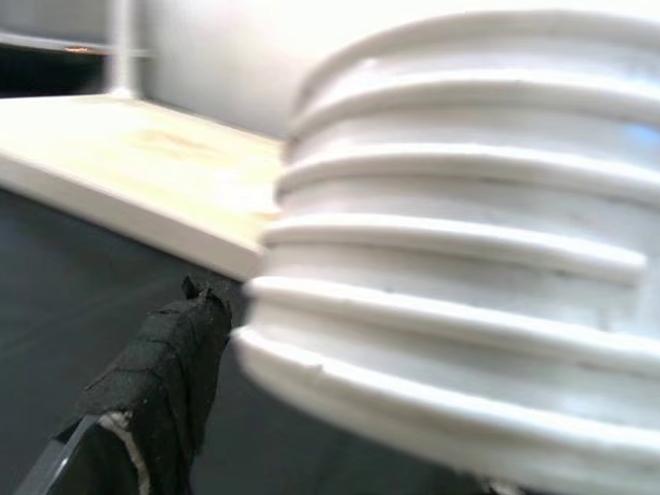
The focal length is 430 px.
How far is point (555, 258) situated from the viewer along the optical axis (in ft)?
0.230

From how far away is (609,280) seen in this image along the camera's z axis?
0.237ft

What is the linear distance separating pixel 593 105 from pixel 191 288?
0.091 meters

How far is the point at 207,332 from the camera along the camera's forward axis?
0.085 metres

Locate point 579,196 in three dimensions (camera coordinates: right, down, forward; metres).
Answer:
(0.044, -0.009, 0.075)

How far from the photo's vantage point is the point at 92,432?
56 millimetres

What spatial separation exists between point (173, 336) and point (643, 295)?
82 millimetres

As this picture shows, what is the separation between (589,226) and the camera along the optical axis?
0.244ft

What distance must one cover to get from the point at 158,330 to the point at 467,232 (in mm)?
56

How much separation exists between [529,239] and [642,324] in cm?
2.9

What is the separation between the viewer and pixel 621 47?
0.266 ft

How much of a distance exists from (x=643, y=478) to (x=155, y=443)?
81mm

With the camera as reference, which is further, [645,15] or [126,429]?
[645,15]

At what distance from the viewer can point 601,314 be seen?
0.081 metres

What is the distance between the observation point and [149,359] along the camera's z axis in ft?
0.223

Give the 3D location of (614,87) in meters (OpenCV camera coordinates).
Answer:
(0.051, -0.029, 0.077)

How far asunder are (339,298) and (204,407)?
35mm

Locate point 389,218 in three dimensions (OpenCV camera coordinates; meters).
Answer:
(0.011, -0.005, 0.076)

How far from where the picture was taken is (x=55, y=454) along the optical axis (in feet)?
0.176
